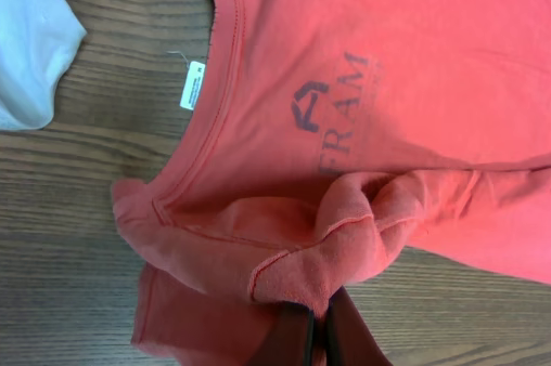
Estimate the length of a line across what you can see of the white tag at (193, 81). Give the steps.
Physical span ≈ 3.3 cm
Endpoints: (186, 109), (199, 61)
Span in the image = √((199 - 186)² + (109 - 61)²) = 50 px
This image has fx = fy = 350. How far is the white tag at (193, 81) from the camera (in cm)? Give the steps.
Distance from the camera = focal length × physical span / span in the image = 350 × 3.3 / 50 = 23.1 cm
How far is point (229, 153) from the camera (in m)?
0.24
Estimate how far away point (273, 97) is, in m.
0.25
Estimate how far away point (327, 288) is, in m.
0.09
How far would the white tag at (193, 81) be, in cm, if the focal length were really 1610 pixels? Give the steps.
Distance from the camera = focal length × physical span / span in the image = 1610 × 3.3 / 50 = 106.3 cm
